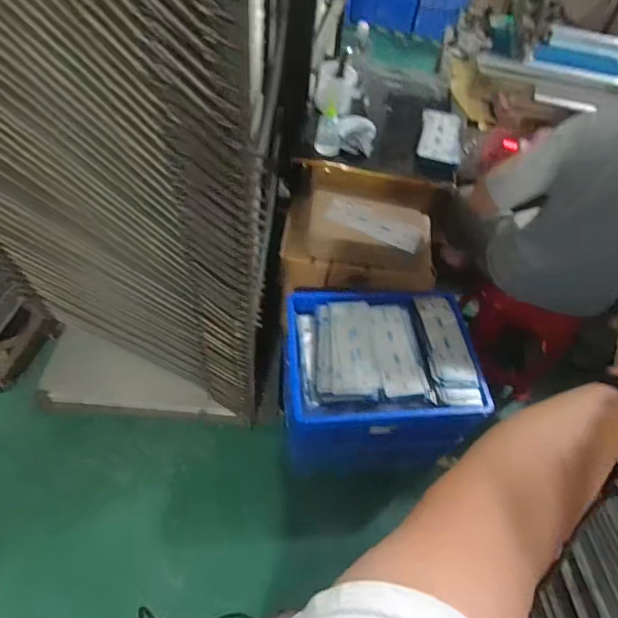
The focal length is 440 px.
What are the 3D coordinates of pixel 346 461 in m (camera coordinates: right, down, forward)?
(0.105, 0.424, 1.208)

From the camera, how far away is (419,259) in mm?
1232

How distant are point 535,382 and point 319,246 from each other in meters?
0.88

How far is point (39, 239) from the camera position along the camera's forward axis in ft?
2.65

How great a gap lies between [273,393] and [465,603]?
120.5 cm

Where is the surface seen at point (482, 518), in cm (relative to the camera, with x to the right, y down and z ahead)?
(9.9, 12.0, 24.8)

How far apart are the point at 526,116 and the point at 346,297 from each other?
2.520 ft

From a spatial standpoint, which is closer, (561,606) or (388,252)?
(561,606)

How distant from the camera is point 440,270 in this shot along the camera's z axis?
1.73 m

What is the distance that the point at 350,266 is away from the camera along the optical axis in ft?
4.09

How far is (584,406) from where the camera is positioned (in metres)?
0.32

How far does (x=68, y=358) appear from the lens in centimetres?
129.3

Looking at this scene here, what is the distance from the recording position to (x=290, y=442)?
49.46 inches

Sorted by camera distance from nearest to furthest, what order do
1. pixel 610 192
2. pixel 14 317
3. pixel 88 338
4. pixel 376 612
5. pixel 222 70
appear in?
pixel 376 612
pixel 222 70
pixel 610 192
pixel 88 338
pixel 14 317

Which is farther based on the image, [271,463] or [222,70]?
[271,463]

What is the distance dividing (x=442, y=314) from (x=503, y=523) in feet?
3.33

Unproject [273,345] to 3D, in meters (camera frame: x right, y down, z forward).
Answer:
(-0.116, 0.118, 1.408)

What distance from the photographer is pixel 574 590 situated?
1.798 ft

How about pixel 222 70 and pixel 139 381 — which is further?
pixel 139 381

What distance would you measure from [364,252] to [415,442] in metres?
0.53

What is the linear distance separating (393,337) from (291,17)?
91.5cm

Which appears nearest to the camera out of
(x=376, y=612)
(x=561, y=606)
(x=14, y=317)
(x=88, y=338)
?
(x=376, y=612)

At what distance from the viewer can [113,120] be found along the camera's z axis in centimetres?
60.4
